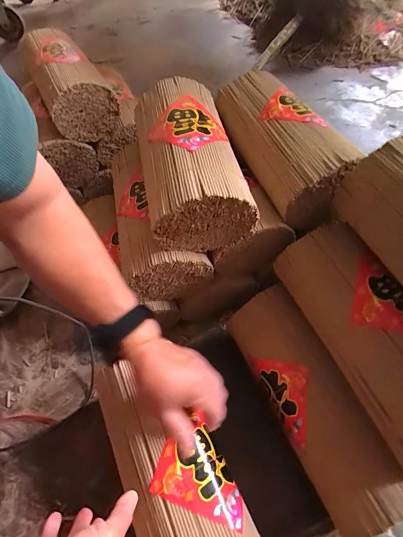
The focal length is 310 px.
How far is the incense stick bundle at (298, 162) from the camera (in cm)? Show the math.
Edge pixels: (217, 94), (333, 194)
Physical size ≈ 27.3 cm
Size in pixels = √((333 - 217)² + (194 - 94)²) = 153 px
Depth = focal length · physical size / size in pixels = 310 · 27.3 / 153 = 55.3 cm
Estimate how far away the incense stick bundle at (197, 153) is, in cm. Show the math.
Edge pixels: (158, 81), (225, 246)
Physical size ≈ 29.6 cm
Size in pixels = √((225 - 158)² + (246 - 81)²) = 178 px
Depth = focal length · physical size / size in pixels = 310 · 29.6 / 178 = 51.6 cm
